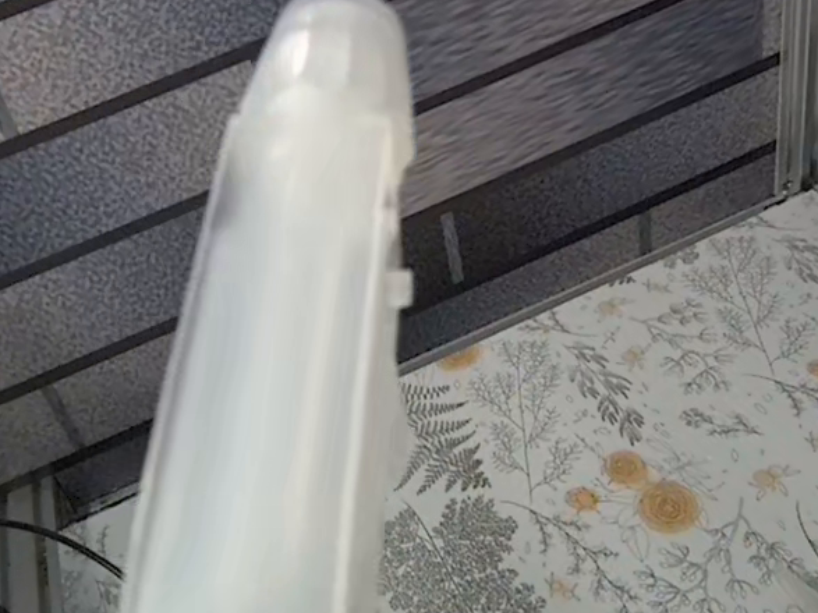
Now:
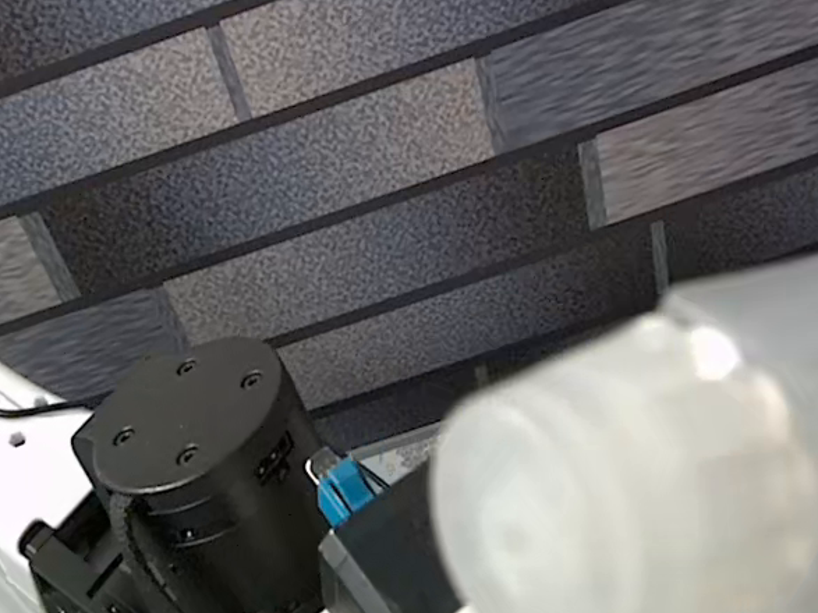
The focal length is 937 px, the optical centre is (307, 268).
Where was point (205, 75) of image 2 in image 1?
out of view
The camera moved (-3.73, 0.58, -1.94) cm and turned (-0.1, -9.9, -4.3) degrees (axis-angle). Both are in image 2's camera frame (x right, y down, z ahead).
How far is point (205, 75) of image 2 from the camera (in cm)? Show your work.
Match in image 1: out of view, so can't triangulate
Depth by eye ≈ 66.5 cm
